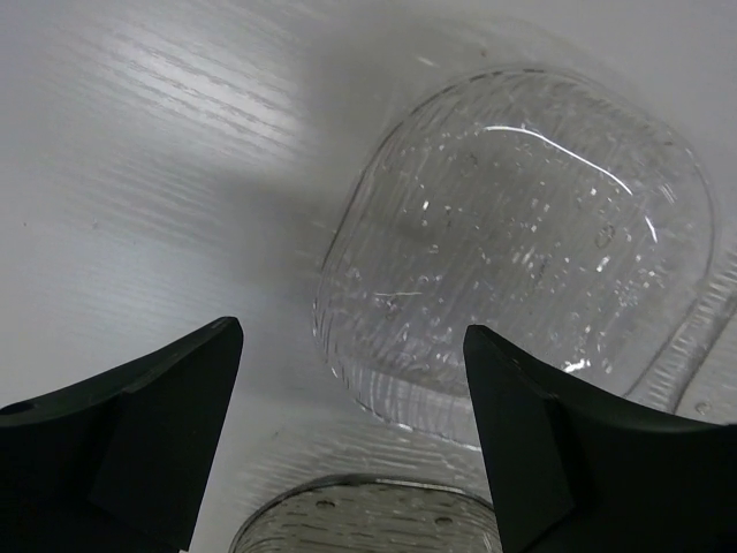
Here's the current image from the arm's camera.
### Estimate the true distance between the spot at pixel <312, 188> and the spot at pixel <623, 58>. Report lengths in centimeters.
11.9 cm

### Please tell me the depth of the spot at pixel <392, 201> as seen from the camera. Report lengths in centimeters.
16.9 cm

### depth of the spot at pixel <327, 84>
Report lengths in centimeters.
15.3 cm

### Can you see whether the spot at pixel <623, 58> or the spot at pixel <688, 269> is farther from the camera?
the spot at pixel <688, 269>

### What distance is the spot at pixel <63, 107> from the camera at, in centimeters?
14.9 cm

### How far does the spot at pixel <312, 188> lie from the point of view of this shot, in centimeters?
16.5 cm

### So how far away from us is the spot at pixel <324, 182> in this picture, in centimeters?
16.5 cm

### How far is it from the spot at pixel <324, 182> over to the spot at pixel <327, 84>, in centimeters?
3.3 cm

